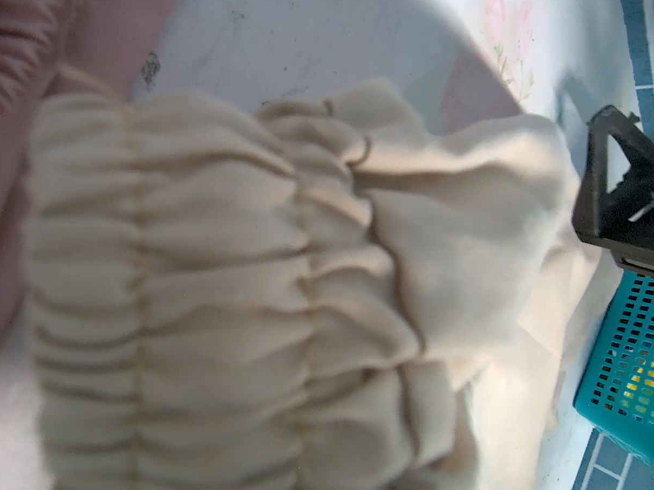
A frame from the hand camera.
| point (589,221) distance from viewpoint | 10.8 inches |
| point (415,26) distance from viewpoint | 6.9 inches |
| point (347,35) distance from viewpoint | 5.8 inches |
| point (135,22) distance from viewpoint | 3.4 inches |
| point (271,448) distance from viewpoint | 3.0 inches |
| point (7,361) distance from viewpoint | 3.1 inches |
| point (21,421) depth (from camera) | 3.3 inches |
| point (271,448) to point (415,26) straight line | 6.8 inches |
